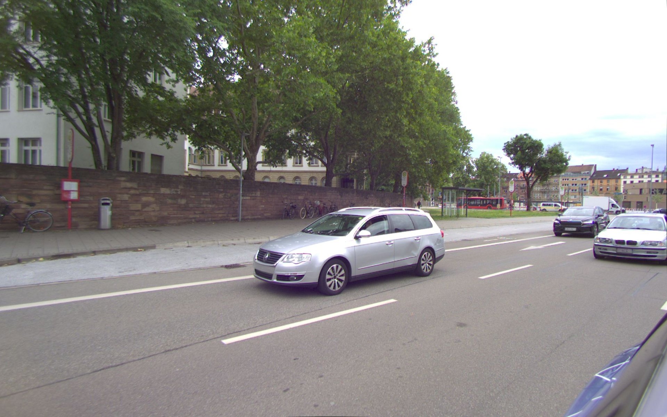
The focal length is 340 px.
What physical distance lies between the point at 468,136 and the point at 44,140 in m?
38.5

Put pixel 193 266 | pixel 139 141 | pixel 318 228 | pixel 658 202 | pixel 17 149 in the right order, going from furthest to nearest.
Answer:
pixel 658 202 > pixel 139 141 > pixel 17 149 > pixel 193 266 > pixel 318 228

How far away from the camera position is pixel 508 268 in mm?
8633

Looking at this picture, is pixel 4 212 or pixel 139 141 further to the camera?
pixel 139 141

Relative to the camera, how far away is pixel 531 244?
46.8 feet

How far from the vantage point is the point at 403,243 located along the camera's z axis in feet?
23.3

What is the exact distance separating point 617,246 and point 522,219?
71.1 ft

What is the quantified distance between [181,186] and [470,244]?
42.8 ft

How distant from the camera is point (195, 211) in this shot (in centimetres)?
1676

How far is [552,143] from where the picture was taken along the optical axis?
4900 cm

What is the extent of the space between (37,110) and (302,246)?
69.9 feet

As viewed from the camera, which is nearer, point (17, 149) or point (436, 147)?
point (17, 149)

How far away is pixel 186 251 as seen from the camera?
10300 mm

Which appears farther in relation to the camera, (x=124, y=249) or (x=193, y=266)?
(x=124, y=249)

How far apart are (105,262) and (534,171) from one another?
53778 millimetres

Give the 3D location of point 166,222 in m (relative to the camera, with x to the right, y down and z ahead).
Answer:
(-7.38, 0.78, 15.62)

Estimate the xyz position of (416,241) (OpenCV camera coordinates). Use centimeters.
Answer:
(187, 76, 739)

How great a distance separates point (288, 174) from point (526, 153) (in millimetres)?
37077

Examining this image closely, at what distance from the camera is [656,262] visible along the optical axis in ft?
31.9

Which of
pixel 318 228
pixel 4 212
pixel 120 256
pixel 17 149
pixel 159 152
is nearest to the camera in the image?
pixel 318 228

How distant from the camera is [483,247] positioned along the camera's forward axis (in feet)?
42.6

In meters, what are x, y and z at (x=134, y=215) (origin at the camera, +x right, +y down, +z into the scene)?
(-8.20, 0.44, 14.58)

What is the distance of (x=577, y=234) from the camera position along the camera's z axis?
63.5 ft
